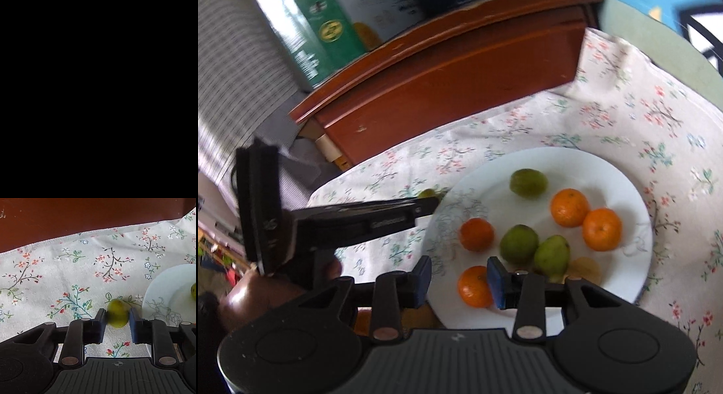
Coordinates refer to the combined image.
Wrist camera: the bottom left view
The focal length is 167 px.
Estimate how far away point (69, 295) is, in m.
0.185
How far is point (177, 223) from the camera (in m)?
0.335
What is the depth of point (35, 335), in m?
0.081
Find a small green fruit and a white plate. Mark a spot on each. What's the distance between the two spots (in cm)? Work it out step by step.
Small green fruit: pixel (117, 313), depth ~ 15.2 cm
White plate: pixel (166, 287), depth ~ 20.3 cm
Offset across the image ~ 6.3 cm
Depth offset = 20.3 - 15.2 = 5.1 cm
Total distance = sqrt(offset across the image**2 + depth offset**2) = sqrt(6.3**2 + 5.1**2) = 8.1 cm
